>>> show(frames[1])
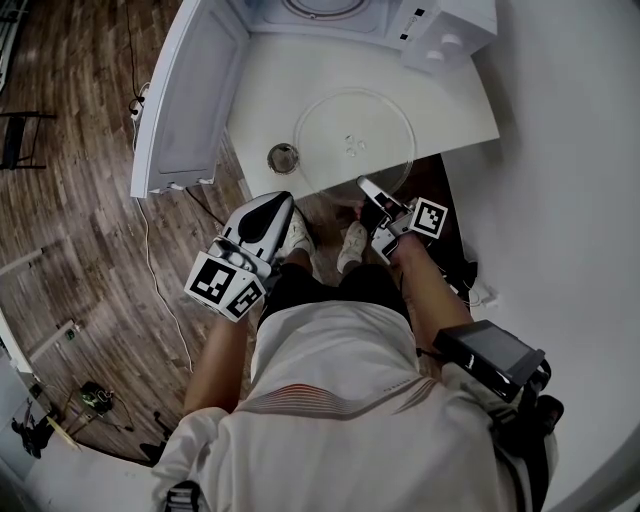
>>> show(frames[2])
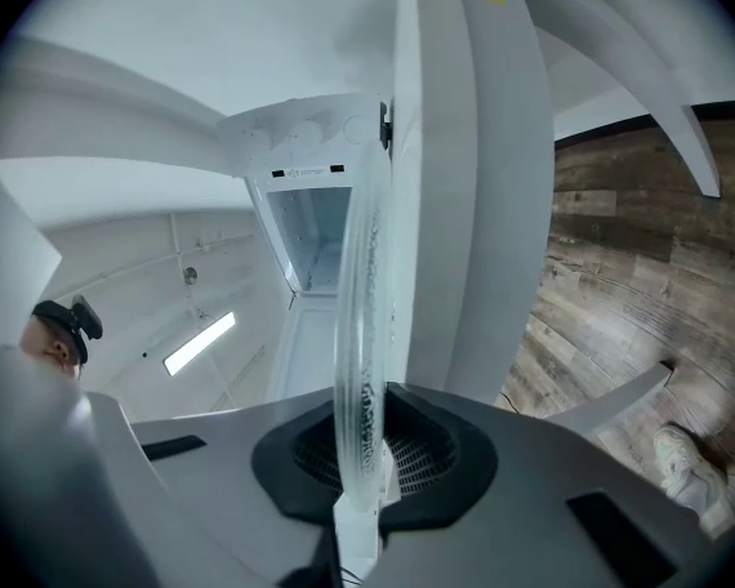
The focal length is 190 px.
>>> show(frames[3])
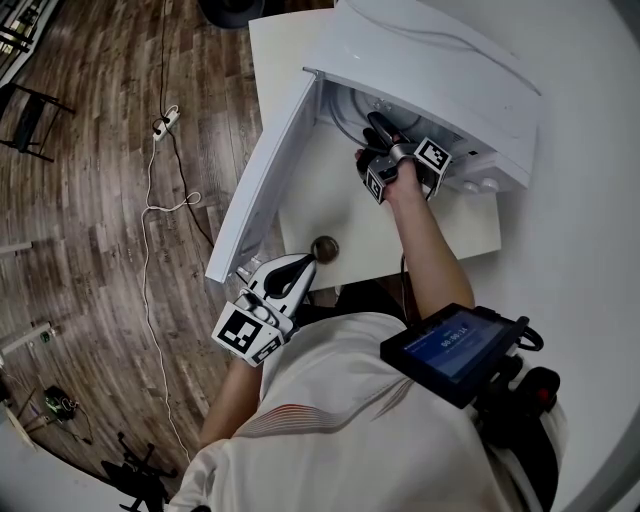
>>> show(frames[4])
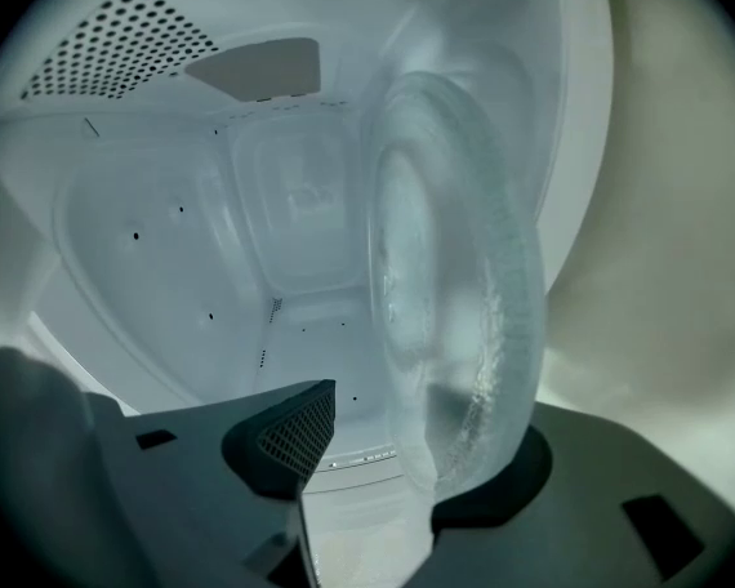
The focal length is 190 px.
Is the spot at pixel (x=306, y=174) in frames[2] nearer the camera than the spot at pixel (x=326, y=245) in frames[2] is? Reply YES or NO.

YES

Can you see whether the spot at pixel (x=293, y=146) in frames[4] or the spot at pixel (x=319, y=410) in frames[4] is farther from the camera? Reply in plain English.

The more distant is the spot at pixel (x=293, y=146) in frames[4].

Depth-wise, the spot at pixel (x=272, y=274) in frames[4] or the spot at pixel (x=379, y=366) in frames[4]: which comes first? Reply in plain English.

Looks like the spot at pixel (x=379, y=366) in frames[4].

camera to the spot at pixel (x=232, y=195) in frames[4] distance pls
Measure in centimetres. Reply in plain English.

The depth is 22.3 centimeters.

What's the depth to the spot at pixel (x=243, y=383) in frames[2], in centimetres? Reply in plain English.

It's roughly 341.7 centimeters from the lens.

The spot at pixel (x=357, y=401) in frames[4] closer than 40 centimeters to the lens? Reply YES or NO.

YES

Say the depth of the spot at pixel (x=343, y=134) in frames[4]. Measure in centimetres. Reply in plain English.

21.5 centimeters or so.

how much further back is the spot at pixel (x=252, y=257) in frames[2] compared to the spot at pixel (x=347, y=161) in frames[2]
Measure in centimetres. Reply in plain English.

That's about 315.7 centimeters.

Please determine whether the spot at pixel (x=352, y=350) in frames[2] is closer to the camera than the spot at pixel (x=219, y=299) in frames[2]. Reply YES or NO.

YES

